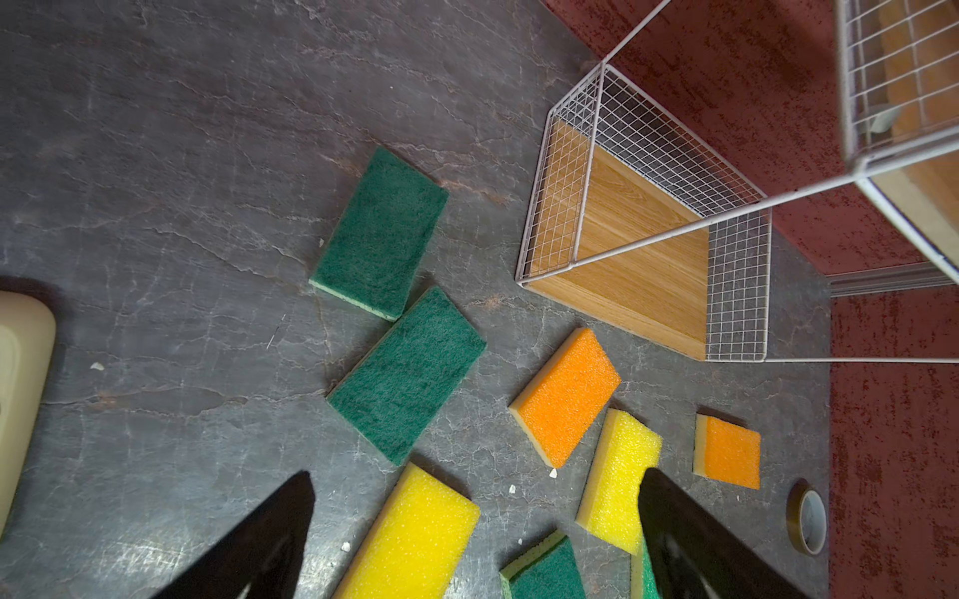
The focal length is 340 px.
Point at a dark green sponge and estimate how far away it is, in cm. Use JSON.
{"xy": [541, 575], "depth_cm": 29.1}
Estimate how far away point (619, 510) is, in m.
0.335
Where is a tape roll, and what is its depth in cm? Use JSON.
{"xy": [807, 522], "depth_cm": 52.2}
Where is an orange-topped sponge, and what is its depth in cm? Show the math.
Position in the image: (557, 406)
Endpoints: (531, 441), (605, 353)
Size in pixels = sqrt((605 - 531)^2 + (441 - 353)^2) = 115 px
Actual size ≈ 11.7 cm
Depth = focal length * actual size / size in pixels = 340 * 11.7 / 115 = 34.6 cm
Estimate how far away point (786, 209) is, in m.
0.592
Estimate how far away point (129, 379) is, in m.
0.204
